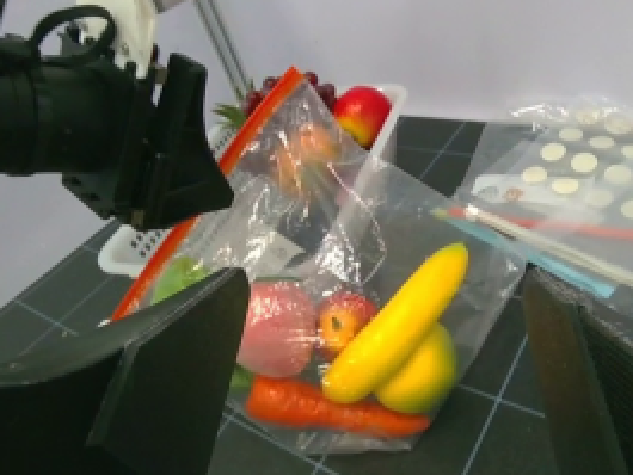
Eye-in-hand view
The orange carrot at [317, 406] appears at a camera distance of 15 inches.
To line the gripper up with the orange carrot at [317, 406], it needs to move 2 inches left.
